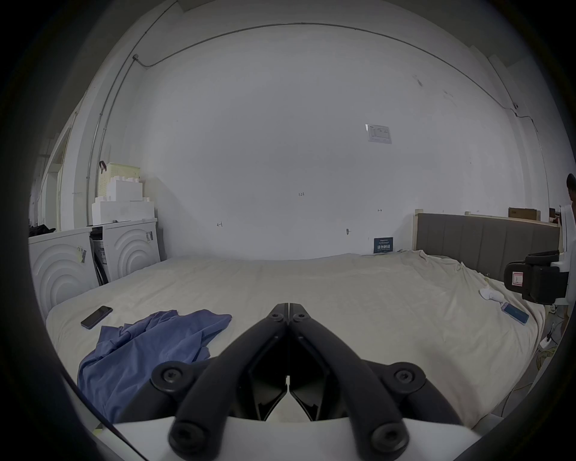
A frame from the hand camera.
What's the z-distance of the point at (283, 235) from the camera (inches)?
Approximately 49.8 inches.

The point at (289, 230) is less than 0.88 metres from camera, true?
Nope.

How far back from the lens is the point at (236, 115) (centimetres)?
Approximately 117.0 centimetres.

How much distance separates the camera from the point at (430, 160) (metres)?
Approximately 1.120 metres.

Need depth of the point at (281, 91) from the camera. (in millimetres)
Approximately 1124 millimetres.

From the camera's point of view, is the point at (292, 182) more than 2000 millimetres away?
Nope.

